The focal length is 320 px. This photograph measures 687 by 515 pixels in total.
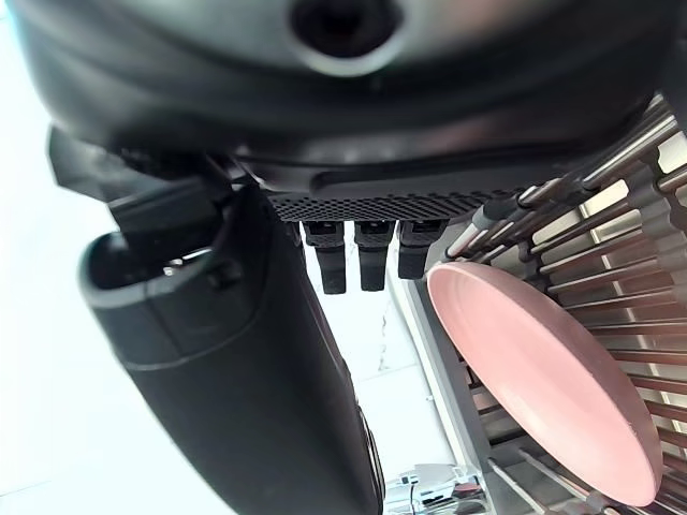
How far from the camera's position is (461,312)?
1.005ft

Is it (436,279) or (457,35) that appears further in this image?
(436,279)

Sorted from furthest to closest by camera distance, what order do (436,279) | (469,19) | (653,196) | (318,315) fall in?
(436,279)
(653,196)
(318,315)
(469,19)

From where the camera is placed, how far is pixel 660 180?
14.4 cm

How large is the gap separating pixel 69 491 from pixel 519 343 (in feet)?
2.152

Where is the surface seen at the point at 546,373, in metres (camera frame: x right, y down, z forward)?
(0.161, 0.082, 0.257)

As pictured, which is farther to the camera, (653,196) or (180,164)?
(653,196)

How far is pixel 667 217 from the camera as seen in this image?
14.7 centimetres

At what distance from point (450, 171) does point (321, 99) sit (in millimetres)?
26

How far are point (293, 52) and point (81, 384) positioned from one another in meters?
0.612

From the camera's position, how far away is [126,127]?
0.149 feet

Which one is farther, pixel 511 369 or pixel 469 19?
pixel 511 369

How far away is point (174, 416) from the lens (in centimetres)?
5.2

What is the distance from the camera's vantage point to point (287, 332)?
0.181 feet

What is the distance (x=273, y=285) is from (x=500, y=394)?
0.336m

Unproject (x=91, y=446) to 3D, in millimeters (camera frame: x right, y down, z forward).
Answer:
(-373, 264, 481)

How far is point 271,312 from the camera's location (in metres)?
0.052

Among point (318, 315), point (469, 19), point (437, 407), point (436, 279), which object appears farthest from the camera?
point (437, 407)

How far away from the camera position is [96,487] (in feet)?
1.584

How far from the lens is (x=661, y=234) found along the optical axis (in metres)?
0.152

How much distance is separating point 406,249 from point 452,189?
0.094 meters

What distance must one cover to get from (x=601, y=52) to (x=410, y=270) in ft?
0.434

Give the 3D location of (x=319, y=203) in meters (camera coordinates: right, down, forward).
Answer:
(-0.006, -0.017, 0.086)
